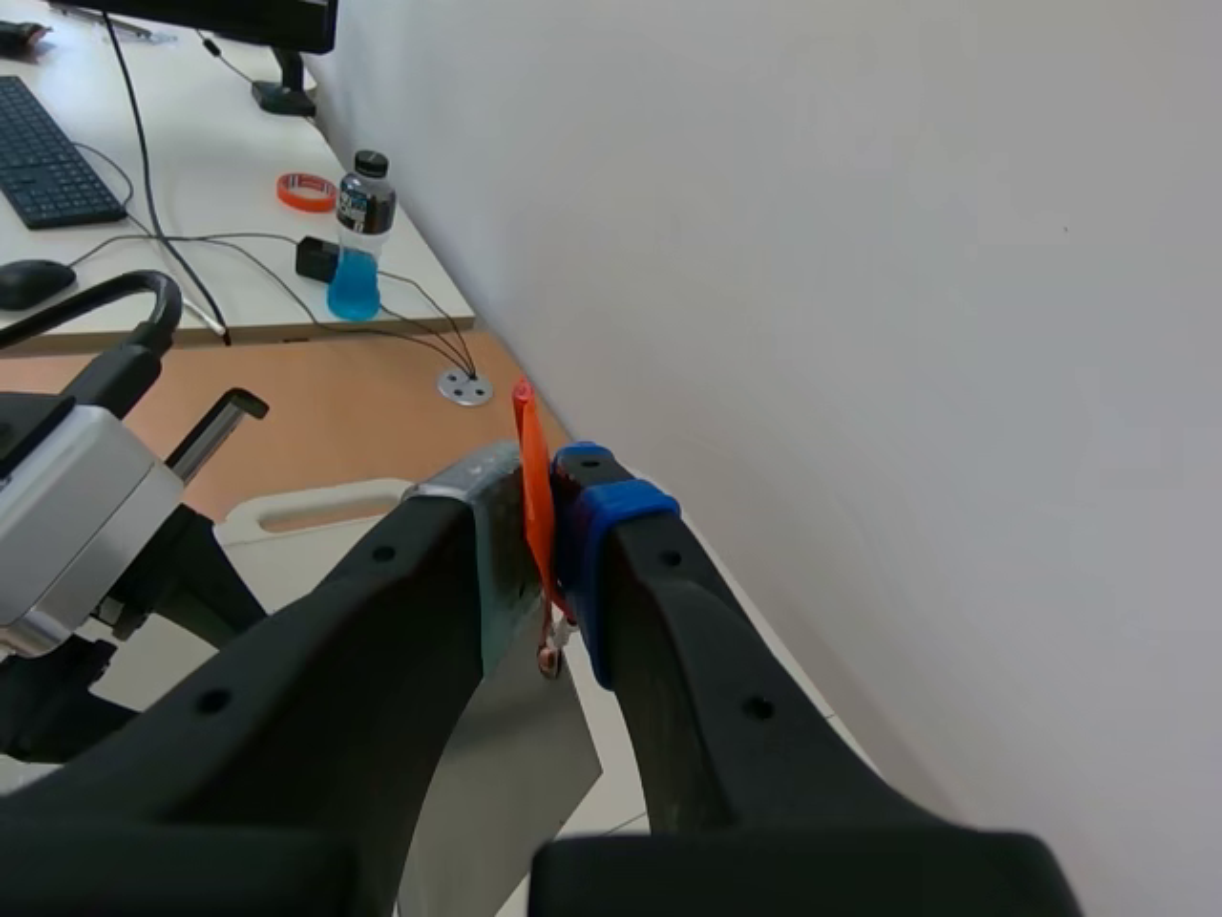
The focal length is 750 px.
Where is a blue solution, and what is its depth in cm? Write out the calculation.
Pixel: (354, 297)
Edge pixels: (353, 249), (353, 319)
Apparent size = 319 - 249 = 70 px
Real size ≈ 9.2 cm
Distance = focal length × real size / apparent size = 750 × 9.2 / 70 = 98.6 cm
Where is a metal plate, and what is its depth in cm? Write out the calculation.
Pixel: (464, 390)
Edge pixels: (441, 376), (489, 400)
Apparent size = √((489 - 441)² + (400 - 376)²) = 54 px
Real size ≈ 7.1 cm
Distance = focal length × real size / apparent size = 750 × 7.1 / 54 = 98.6 cm
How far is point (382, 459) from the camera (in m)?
0.850
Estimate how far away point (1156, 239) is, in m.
0.459
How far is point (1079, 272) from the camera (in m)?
0.495
